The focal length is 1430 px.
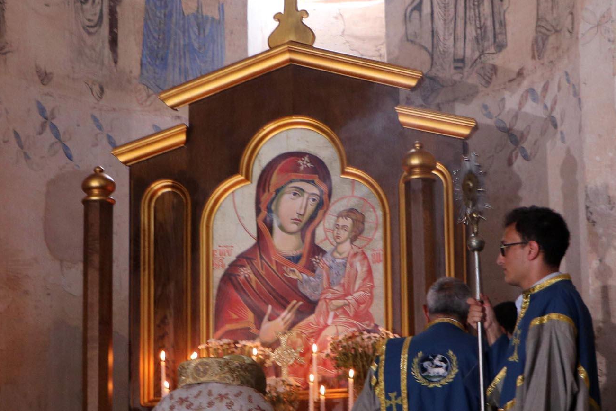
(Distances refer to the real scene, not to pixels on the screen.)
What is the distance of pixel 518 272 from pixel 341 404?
2536mm

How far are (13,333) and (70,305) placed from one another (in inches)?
18.1

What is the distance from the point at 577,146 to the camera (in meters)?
8.73

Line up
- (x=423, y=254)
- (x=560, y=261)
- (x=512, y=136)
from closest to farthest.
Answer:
(x=560, y=261), (x=423, y=254), (x=512, y=136)

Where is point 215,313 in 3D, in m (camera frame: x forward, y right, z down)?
(8.48, -0.55, 0.64)

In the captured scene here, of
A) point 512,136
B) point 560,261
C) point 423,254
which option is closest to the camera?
point 560,261

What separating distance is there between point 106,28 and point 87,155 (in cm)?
95

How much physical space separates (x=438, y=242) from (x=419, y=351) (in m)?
2.07

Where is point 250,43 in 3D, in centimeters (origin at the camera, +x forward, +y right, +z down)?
(1081, -43, -120)

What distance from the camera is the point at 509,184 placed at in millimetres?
9347

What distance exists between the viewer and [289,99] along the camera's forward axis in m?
8.65

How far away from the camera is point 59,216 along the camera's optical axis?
380 inches

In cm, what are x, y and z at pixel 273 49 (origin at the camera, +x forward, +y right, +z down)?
(871, -21, -93)

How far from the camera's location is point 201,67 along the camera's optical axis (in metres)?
10.4

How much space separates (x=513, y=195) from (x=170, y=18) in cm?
286

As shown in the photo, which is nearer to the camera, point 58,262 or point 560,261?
point 560,261

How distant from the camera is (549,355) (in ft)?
17.8

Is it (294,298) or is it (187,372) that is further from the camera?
(294,298)

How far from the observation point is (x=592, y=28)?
8.44m

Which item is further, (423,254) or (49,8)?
(49,8)

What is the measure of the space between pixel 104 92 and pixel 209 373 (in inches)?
164

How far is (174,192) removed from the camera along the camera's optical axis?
28.4 ft

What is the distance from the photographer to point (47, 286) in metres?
9.54
